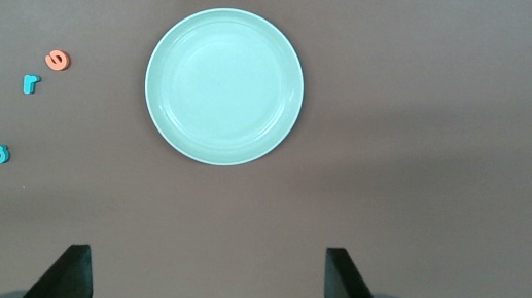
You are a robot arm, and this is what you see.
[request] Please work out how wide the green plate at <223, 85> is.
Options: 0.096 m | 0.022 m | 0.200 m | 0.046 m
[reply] 0.200 m
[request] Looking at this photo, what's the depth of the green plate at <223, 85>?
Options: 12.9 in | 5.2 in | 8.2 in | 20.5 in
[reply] 20.5 in
